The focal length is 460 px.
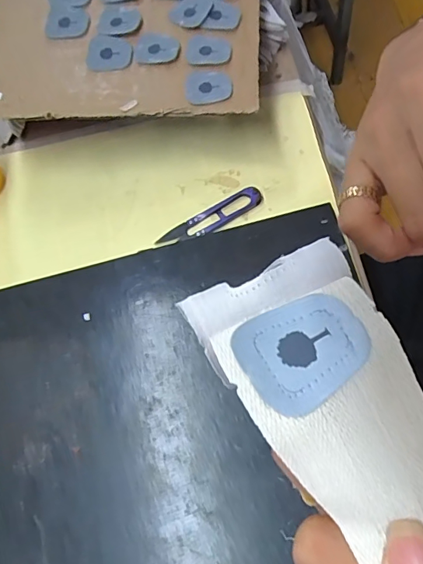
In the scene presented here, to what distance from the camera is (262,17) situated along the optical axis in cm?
44.3

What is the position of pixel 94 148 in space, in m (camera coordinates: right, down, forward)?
(-0.111, -0.129, 0.464)

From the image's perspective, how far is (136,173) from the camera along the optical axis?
44.1cm

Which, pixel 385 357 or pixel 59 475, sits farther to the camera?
pixel 59 475

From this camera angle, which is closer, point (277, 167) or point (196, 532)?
point (196, 532)

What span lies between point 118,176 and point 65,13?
0.490 ft

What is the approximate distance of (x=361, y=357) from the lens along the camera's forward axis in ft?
0.441

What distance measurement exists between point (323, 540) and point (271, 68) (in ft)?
1.471

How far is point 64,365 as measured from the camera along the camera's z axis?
14.35 inches

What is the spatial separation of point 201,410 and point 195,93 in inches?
10.17

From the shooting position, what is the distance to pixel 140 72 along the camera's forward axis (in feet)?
1.339

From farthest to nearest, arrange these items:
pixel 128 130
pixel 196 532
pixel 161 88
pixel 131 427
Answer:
pixel 128 130, pixel 161 88, pixel 131 427, pixel 196 532

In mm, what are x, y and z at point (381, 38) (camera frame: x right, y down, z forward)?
(630, -896, 1668)

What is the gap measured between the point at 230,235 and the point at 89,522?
0.236m

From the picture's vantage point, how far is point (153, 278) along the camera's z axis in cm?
37.9

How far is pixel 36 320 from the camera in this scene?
37.8 centimetres

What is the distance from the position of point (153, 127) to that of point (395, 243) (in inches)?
13.50

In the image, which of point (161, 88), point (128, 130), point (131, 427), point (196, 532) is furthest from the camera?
point (128, 130)

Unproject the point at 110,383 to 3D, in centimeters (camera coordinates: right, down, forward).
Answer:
(-7.5, 7.7, 35.5)

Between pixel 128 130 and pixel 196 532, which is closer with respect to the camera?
pixel 196 532

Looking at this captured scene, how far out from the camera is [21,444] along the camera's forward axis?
346 mm

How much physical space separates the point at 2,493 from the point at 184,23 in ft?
1.332

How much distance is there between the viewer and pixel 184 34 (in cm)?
41.3
